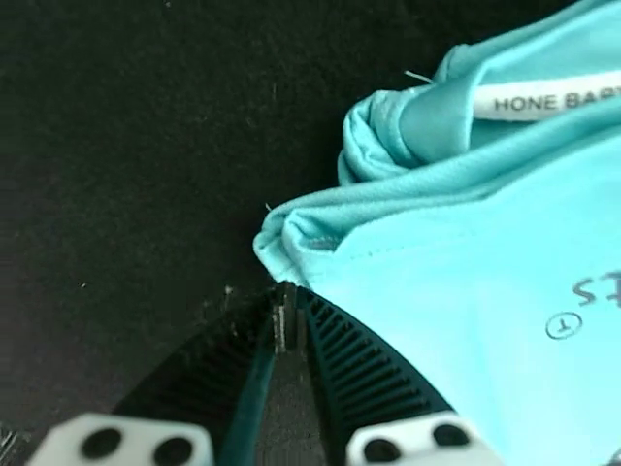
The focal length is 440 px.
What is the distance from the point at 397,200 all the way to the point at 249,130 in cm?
5.5

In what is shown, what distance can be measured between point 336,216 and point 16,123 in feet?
0.37

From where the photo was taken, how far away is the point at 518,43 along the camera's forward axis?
4.34 inches

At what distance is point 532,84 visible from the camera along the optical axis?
0.11m

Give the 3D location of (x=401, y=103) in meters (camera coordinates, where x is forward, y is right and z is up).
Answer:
(0.122, 0.027, 0.034)

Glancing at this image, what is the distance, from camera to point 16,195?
0.17 meters

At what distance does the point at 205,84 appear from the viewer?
140 mm

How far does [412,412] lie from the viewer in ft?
0.27

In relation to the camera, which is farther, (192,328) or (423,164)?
(192,328)

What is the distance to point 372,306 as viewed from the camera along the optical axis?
14.8 centimetres

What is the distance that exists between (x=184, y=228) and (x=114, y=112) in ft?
0.15

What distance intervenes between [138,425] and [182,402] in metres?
0.01

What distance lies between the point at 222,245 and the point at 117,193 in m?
0.04

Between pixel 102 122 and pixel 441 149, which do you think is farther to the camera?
pixel 102 122

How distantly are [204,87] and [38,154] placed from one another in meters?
0.07

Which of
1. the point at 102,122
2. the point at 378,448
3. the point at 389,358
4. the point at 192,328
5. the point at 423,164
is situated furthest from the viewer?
the point at 192,328

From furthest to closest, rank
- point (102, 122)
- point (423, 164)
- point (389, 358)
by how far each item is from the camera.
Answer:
point (102, 122) → point (423, 164) → point (389, 358)

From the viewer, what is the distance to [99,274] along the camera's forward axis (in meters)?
0.18

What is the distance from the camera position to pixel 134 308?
19.1cm

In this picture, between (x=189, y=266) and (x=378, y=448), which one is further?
(x=189, y=266)

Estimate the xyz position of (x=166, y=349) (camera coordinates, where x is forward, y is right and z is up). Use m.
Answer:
(0.204, -0.064, -0.057)

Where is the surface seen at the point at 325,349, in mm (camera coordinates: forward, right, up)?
(104, 5, -29)

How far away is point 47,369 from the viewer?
0.712 feet
